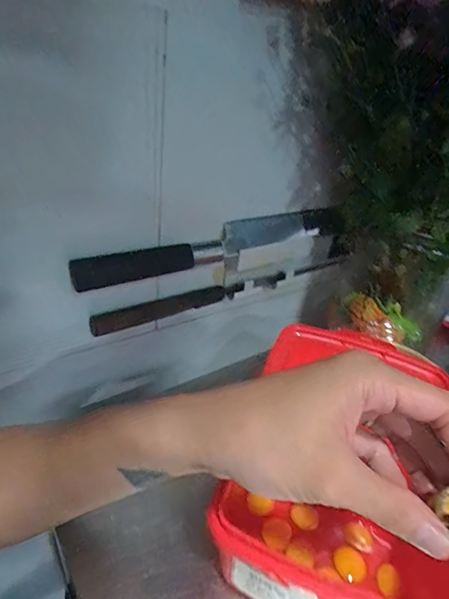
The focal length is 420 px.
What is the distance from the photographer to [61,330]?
37.6 centimetres

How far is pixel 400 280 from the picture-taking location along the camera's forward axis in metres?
0.451

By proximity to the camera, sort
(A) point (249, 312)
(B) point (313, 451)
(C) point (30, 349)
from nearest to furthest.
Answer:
(B) point (313, 451) → (C) point (30, 349) → (A) point (249, 312)

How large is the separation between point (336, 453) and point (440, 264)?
0.329 metres

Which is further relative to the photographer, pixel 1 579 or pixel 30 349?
pixel 1 579

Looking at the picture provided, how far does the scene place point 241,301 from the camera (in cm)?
47.1

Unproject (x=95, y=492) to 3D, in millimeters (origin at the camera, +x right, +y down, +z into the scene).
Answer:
(-78, 116, 250)

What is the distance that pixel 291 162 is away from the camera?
1.378 feet

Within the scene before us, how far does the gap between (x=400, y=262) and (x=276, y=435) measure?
0.313m

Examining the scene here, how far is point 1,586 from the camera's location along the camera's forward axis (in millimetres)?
548

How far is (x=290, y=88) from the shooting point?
1.217 feet

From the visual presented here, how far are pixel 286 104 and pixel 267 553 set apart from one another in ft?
1.161

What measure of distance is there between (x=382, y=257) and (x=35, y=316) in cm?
34.8

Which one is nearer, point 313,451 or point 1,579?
point 313,451

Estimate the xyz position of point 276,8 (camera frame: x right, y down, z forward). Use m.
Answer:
(0.040, -0.226, 0.322)

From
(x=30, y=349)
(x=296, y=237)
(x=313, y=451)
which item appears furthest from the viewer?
(x=296, y=237)

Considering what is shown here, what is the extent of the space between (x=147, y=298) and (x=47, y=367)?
116 millimetres

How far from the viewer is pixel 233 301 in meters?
0.467

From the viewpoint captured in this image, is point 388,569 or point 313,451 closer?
point 313,451

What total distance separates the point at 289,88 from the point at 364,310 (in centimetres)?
23.8

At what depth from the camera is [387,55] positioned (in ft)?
1.253

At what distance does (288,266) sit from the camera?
0.469m

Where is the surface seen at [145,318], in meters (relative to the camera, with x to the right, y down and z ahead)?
(-0.079, 0.019, 0.412)
